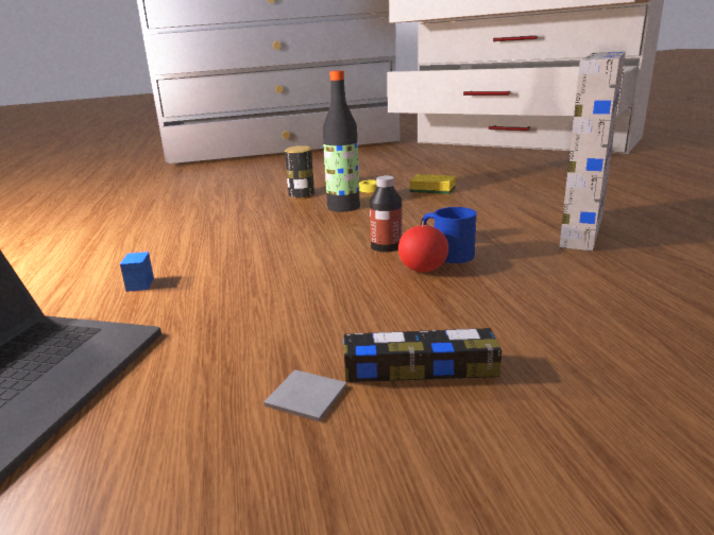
The z-distance from the camera to the sponge at x=432, y=184 is 1.348 m.
Comparing the spot at x=294, y=151 with the spot at x=336, y=380, the object at greater depth is the spot at x=294, y=151.
Between the spot at x=607, y=14 and the tile at x=305, y=395, the one that comes first in depth is the tile at x=305, y=395.
Looking at the spot at x=340, y=209 and the box at x=422, y=355, the one further back is the spot at x=340, y=209.
